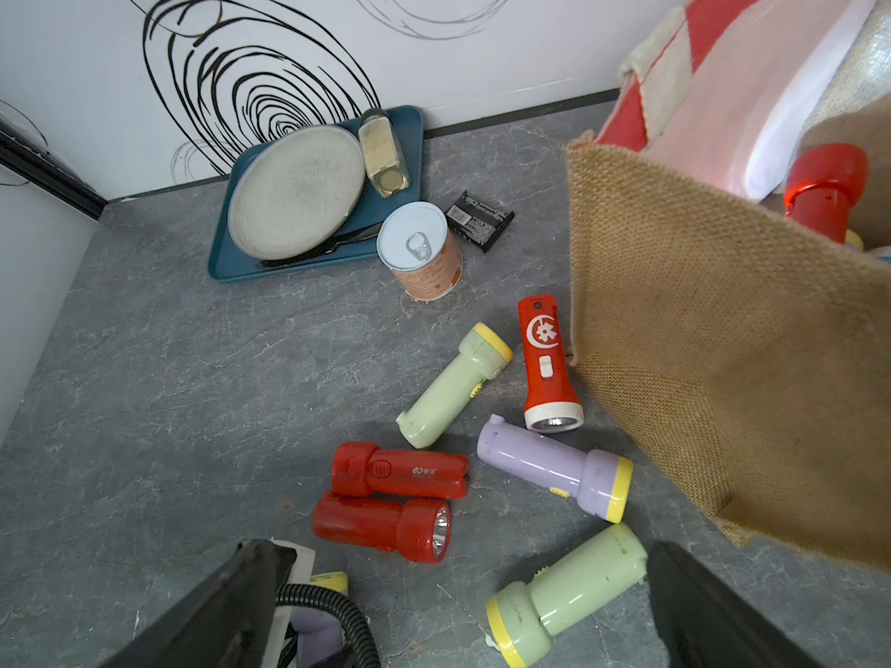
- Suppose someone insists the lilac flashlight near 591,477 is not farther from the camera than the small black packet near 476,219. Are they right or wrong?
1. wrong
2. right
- 2. right
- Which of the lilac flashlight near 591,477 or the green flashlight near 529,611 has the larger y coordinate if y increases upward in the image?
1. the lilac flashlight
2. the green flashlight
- 1. the lilac flashlight
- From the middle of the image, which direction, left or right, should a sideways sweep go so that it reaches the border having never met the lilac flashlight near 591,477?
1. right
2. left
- 2. left
